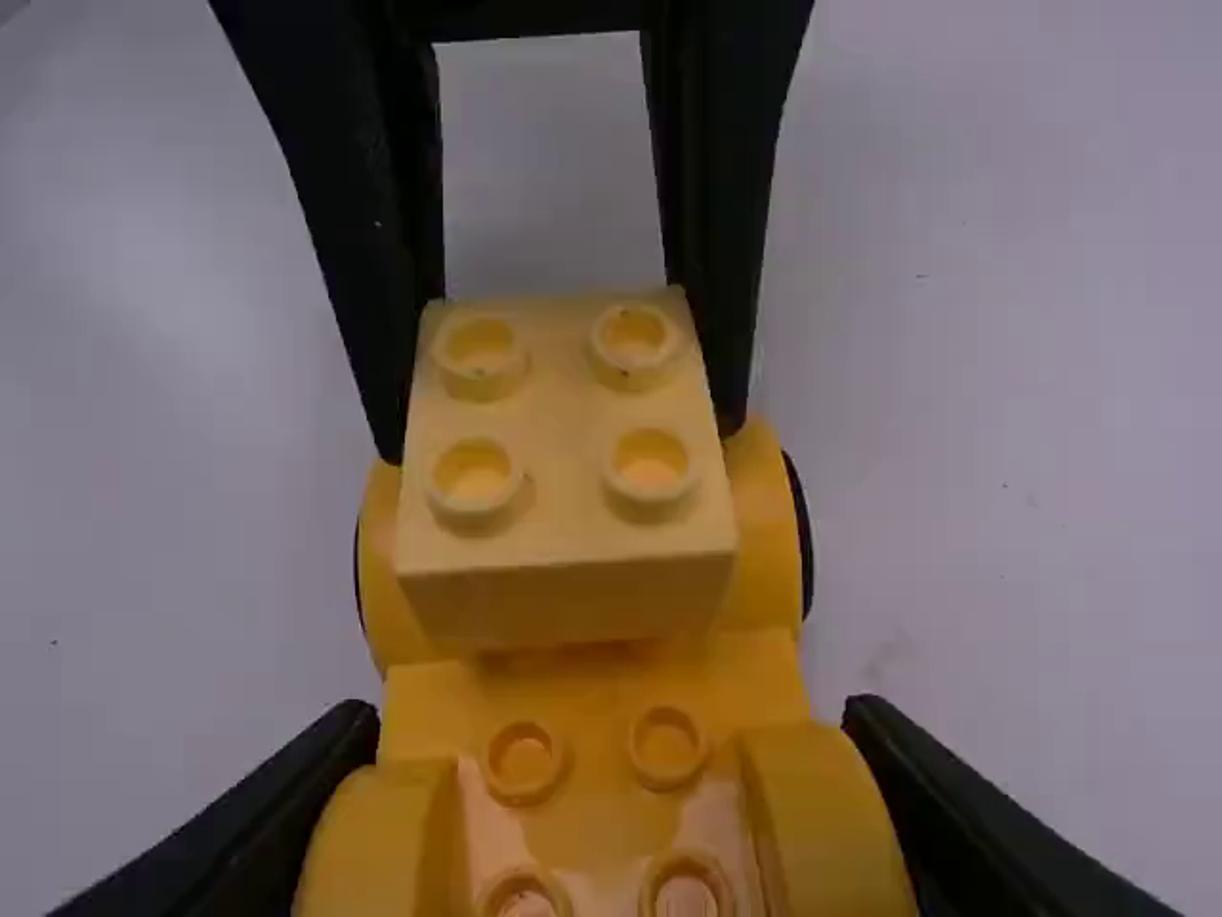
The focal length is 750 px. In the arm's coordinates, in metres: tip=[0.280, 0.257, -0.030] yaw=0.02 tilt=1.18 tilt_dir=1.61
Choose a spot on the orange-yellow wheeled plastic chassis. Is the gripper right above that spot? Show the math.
Orange-yellow wheeled plastic chassis: pixel (596, 677)
Going straight down, the gripper lands at: (618, 742)
Offset right in the picture: about -0.003 m
Offset up in the picture: about 0.004 m
Picture right, in the arm's axes = (cos(yaw), sin(yaw)) = (cos(0.02), sin(0.02)) = (1.000, 0.020)
Picture up, in the arm's axes = (-sin(yaw), cos(yaw)) = (-0.020, 1.000)
Move = offset right * picture right + offset up * picture up = -0.003 * (1.000, 0.020) + 0.004 * (-0.020, 1.000) = (-0.003, 0.004) m
Goal = tip + move = (0.280, 0.257) + (-0.003, 0.004) = (0.277, 0.261) m
Length of the move = sqrt((-0.003)^2 + 0.004^2) = 0.005 m
Lined up (within 0.02 m)? 0.005 < 0.02, so yes
